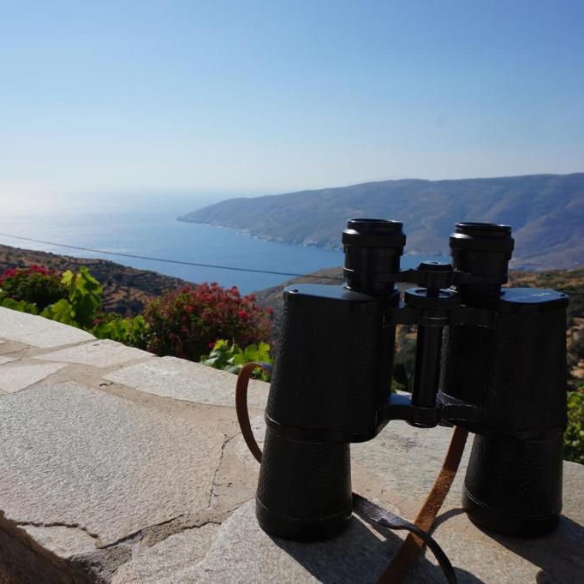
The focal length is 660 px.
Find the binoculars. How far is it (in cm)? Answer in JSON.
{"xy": [451, 382], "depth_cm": 41.6}
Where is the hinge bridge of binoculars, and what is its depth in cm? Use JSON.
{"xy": [437, 311], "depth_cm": 37.9}
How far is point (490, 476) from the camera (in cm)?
42.0
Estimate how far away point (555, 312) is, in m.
0.39
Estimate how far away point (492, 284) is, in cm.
39.3
